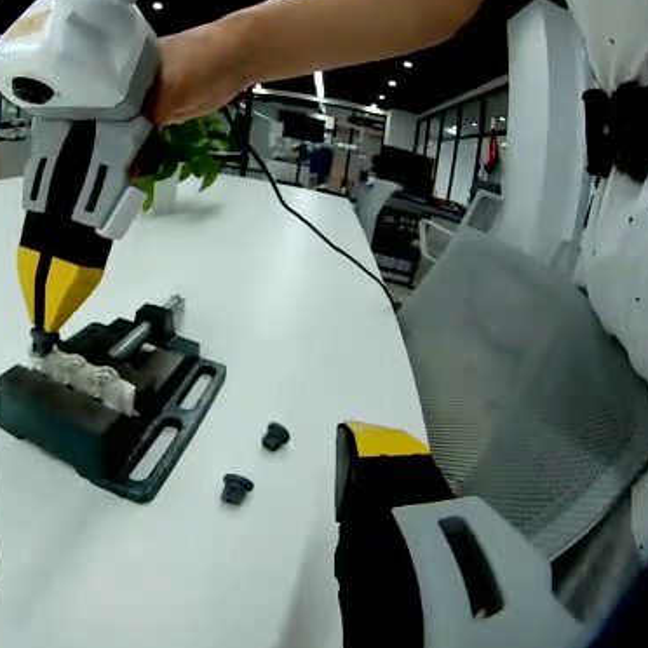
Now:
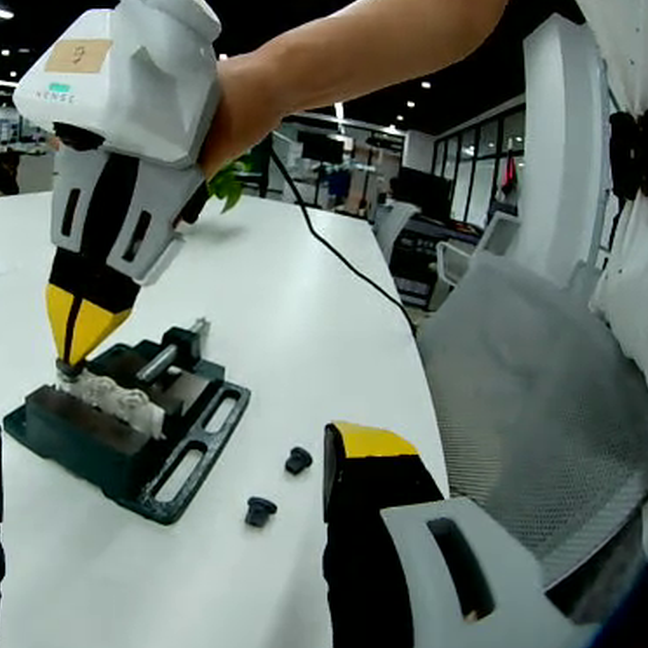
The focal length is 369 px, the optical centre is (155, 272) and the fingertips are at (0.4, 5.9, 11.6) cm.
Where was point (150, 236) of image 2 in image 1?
[108, 185]
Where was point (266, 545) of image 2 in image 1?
[244, 524]
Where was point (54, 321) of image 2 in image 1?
[25, 283]
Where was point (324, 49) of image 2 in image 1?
[285, 25]
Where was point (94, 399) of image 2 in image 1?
[65, 377]
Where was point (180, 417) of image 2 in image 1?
[152, 393]
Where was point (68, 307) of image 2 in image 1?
[36, 263]
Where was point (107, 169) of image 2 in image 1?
[69, 135]
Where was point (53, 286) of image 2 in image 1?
[22, 248]
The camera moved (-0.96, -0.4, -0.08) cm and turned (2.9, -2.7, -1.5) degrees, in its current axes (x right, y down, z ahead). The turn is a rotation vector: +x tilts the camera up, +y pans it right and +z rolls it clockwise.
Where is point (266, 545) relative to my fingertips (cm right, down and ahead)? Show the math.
Match in image 1: (244, 524)
Lens distortion: too large to triangulate
Estimated depth ≈ 16.2 cm
Right of the camera ≈ 6.4 cm
Down from the camera ≈ 15.7 cm
From the fingertips = (right, down, depth) - fingertips = (6.4, 15.7, 16.2) - (0.4, 5.9, 11.6) = (6.0, 9.8, 4.6) cm
Is that point where the fingertips would close? no
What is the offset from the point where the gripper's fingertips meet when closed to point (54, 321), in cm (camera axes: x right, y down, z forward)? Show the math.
Match in image 1: (25, 283)
Lens distortion: too large to triangulate
Estimated depth ≈ 20.9 cm
Right of the camera ≈ -5.9 cm
Down from the camera ≈ 2.9 cm
From the fingertips = (right, down, depth) - fingertips = (-5.9, 2.9, 20.9) - (0.4, 5.9, 11.6) = (-6.3, -3.0, 9.3) cm
Is that point where the fingertips would close? no
